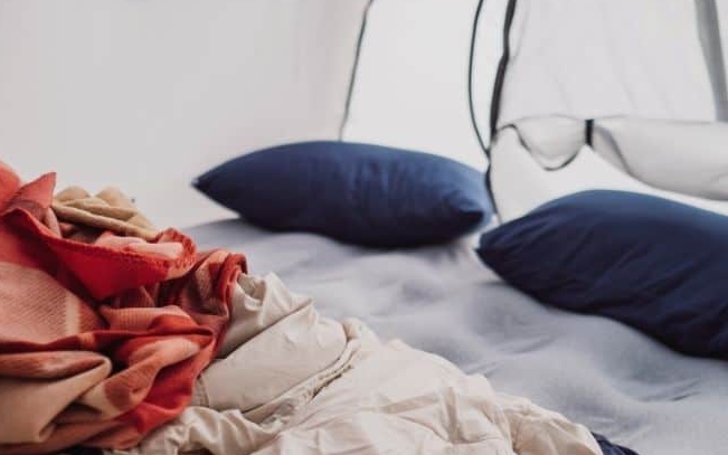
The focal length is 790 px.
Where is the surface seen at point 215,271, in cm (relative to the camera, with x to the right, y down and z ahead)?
(-20, 6, 106)

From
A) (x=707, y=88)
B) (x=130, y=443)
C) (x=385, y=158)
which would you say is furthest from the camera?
(x=385, y=158)

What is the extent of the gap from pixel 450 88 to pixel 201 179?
667mm

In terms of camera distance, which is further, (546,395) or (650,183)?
(650,183)

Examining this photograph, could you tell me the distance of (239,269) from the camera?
3.54ft

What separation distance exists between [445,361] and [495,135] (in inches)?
31.8

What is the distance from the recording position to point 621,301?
4.62 feet

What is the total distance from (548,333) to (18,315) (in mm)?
891

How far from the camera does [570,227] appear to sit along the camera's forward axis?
4.95 ft

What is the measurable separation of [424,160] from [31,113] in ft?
2.89

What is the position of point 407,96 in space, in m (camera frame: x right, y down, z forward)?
(0.12, -0.35, 2.08)

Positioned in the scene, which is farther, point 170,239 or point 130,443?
point 170,239

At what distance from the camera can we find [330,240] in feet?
5.96

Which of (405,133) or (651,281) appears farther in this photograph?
(405,133)

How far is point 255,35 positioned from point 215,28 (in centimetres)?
12

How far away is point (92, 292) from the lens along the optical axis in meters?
0.96

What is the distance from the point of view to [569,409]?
46.3 inches

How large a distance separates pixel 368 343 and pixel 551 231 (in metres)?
0.58

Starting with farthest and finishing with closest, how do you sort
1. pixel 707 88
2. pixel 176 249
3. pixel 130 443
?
pixel 707 88, pixel 176 249, pixel 130 443

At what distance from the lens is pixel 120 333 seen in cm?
91

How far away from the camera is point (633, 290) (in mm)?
1398

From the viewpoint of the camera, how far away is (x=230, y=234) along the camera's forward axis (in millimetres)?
1847

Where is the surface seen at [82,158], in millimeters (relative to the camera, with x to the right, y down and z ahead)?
(-652, -161, 1830)
